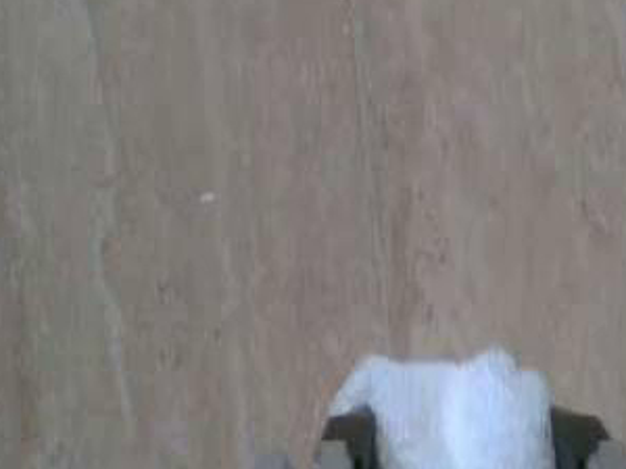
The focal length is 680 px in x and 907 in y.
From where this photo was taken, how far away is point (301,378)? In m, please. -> 0.269 m.
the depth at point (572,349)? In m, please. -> 0.253 m.
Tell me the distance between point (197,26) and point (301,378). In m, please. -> 0.110 m.
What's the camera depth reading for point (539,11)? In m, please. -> 0.254 m.
